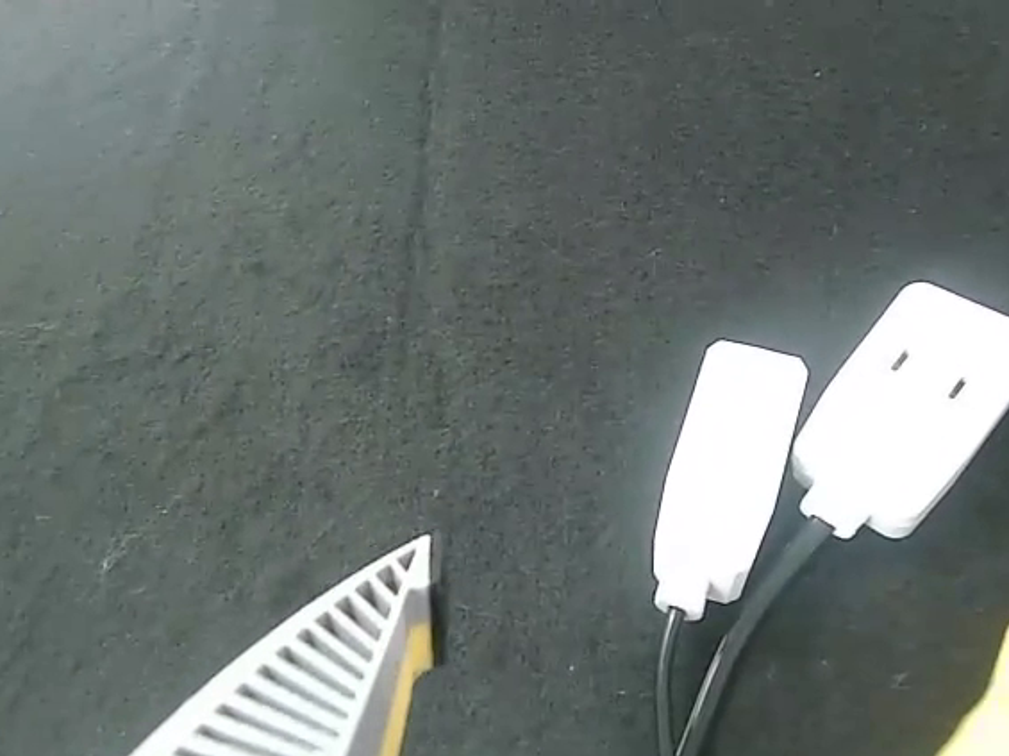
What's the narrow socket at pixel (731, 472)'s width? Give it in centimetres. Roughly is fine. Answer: 2 cm
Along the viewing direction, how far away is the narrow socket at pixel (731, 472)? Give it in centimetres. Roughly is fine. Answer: 17 cm
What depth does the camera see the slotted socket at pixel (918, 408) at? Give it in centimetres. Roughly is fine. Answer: 17 cm
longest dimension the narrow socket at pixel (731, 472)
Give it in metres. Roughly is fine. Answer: 0.06 m
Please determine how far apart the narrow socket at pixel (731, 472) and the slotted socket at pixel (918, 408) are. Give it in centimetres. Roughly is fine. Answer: 4 cm
